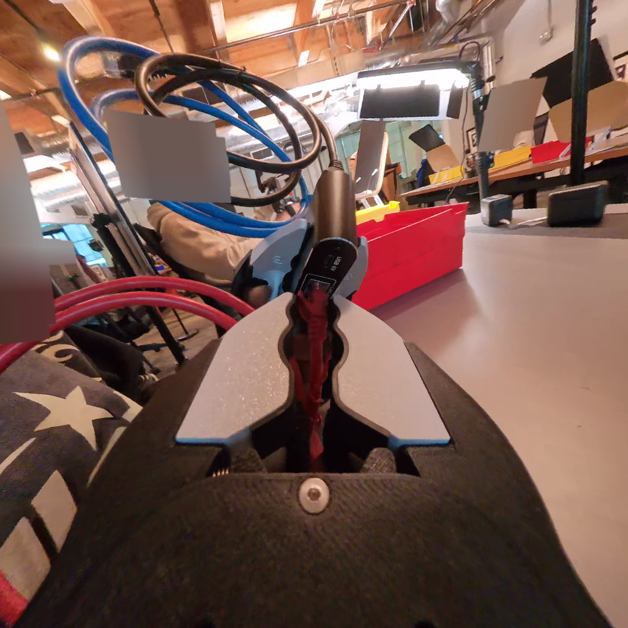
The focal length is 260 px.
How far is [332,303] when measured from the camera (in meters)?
0.12

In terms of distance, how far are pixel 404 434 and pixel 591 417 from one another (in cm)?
18.5

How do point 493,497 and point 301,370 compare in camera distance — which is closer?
point 493,497

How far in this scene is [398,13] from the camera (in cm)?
382.9

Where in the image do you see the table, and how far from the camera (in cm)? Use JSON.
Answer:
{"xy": [526, 340], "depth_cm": 24.4}

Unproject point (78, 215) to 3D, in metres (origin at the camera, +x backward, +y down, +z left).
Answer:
(-4.628, -1.732, 4.133)

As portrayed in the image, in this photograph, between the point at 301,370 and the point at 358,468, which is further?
the point at 358,468

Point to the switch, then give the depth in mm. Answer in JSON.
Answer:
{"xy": [331, 244], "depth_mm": 116}

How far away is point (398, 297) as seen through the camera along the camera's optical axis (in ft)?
1.36

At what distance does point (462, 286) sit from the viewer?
1.260 feet

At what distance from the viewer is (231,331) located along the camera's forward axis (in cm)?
9.9

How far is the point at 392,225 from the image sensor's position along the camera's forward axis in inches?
22.69

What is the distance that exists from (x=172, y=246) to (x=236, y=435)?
100.9 cm

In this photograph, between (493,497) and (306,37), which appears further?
(306,37)

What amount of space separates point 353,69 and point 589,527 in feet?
18.45

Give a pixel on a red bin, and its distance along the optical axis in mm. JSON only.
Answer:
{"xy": [408, 251], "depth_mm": 387}

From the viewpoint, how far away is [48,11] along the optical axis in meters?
2.62

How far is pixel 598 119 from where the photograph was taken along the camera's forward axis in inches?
54.51

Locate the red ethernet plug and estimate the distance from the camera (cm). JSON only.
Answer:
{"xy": [314, 326], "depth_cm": 13.1}

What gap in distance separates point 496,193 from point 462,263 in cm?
215.9

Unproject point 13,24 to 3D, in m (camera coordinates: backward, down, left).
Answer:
(-2.614, -2.877, 2.984)
